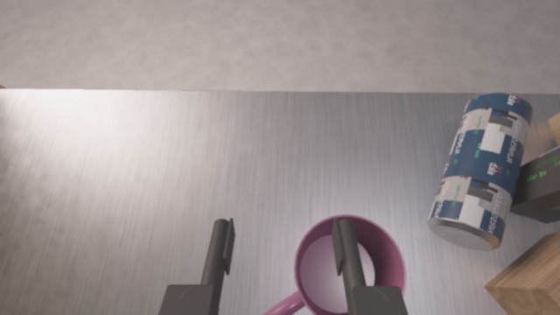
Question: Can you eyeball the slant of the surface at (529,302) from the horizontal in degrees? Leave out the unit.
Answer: 90

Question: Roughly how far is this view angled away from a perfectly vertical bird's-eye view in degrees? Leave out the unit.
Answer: 22

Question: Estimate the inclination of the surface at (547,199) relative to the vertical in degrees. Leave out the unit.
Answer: 0

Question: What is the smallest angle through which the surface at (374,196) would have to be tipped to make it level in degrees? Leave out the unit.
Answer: 0

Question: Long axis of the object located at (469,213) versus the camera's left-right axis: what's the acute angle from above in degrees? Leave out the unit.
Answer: 64

